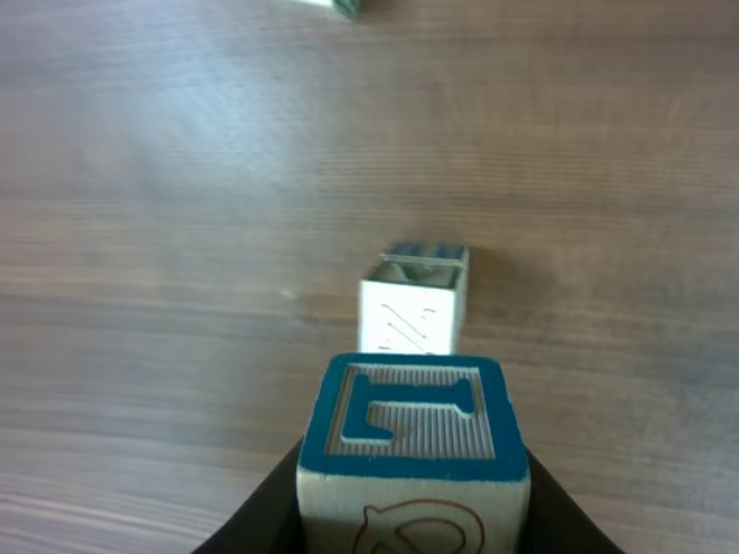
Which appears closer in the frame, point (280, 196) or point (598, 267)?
point (598, 267)

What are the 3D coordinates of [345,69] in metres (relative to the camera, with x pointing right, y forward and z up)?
(-0.009, 0.201, 0.083)

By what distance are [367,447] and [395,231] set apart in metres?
0.15

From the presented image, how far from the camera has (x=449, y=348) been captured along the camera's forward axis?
6.25 inches

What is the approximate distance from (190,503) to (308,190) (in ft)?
0.63

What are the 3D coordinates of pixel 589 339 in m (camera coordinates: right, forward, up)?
(0.093, 0.205, -0.026)

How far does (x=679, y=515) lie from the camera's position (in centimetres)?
21.7

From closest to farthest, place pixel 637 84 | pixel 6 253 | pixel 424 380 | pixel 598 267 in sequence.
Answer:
pixel 424 380 → pixel 637 84 → pixel 598 267 → pixel 6 253

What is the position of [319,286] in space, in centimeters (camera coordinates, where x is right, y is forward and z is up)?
(-2.2, 23.0, -0.4)

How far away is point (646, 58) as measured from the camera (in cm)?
17.2

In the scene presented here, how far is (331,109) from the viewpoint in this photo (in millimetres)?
207

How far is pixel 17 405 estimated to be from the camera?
30.0cm

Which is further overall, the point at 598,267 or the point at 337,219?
the point at 337,219

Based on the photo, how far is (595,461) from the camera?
220mm

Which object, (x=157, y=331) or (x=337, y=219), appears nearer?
(x=337, y=219)

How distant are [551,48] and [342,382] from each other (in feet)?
0.52

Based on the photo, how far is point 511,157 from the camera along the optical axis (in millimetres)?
193

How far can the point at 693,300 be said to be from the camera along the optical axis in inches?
7.49

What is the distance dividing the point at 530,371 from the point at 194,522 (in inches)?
8.21

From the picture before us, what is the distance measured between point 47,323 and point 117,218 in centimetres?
7.8

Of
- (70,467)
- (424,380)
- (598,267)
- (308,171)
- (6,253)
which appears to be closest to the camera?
(424,380)

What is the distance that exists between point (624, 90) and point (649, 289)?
0.08 metres

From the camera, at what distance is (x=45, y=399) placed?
29.3cm
